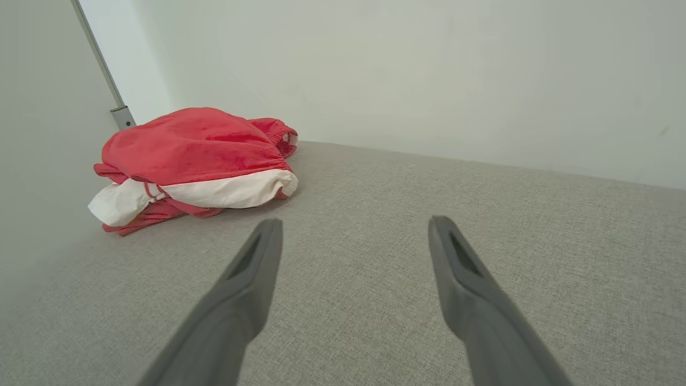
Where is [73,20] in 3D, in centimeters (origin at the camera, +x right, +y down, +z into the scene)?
(-66.1, -42.3, 95.2)

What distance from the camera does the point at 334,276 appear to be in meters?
0.259

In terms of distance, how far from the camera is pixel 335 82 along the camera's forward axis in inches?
27.51

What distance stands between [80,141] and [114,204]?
2.479 ft

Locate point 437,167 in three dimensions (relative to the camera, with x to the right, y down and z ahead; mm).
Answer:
(101, -27, 388)

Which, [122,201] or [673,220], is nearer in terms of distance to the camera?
[673,220]

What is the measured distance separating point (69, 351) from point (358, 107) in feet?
1.807

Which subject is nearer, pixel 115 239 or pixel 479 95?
pixel 115 239

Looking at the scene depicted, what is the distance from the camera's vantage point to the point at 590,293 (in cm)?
19.8

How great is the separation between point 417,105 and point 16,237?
987 millimetres

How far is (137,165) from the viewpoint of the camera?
362mm

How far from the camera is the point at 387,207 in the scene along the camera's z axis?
0.330 m

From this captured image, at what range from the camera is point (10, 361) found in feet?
0.926

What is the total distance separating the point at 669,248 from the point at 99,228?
55.1cm

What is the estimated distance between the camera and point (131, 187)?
1.296 ft

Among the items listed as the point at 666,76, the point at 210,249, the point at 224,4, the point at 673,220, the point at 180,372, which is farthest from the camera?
the point at 224,4

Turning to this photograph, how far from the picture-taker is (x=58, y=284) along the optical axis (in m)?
0.357

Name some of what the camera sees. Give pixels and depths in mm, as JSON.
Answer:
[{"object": "garment", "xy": [193, 163], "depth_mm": 360}]
